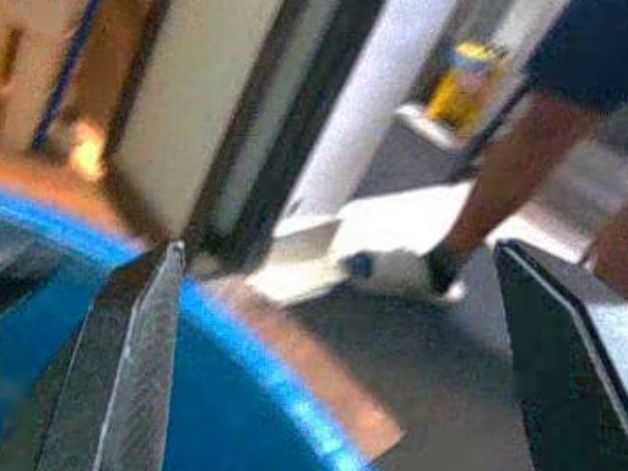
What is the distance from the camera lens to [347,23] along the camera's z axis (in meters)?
1.003

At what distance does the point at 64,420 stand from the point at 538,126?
1201 mm

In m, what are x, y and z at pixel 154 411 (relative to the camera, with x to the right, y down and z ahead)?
(-0.021, 0.023, 0.093)

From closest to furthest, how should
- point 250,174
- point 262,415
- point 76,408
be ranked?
1. point 76,408
2. point 262,415
3. point 250,174

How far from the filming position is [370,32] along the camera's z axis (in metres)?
1.033

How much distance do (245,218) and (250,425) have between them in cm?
90.8

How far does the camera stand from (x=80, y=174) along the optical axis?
1268mm

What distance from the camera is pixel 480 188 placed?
1282 mm

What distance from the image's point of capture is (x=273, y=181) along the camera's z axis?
1107 millimetres

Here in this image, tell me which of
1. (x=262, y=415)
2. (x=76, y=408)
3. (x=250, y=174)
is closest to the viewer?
(x=76, y=408)

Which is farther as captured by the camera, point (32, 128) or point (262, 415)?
point (32, 128)

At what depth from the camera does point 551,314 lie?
0.307 ft

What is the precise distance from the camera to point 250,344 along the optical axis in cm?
25.0

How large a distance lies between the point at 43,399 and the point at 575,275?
0.218 feet

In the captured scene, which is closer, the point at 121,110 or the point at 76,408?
the point at 76,408

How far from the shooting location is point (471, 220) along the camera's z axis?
4.274 feet

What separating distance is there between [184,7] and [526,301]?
105.9 centimetres

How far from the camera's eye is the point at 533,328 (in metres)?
0.100

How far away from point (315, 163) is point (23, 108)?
526mm

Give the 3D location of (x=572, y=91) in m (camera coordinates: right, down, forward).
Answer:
(0.400, -0.225, 1.129)

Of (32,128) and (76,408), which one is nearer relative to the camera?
(76,408)

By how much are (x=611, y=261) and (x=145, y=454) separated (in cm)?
121.7

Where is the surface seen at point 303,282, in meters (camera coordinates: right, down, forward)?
(-0.020, 0.079, 1.245)
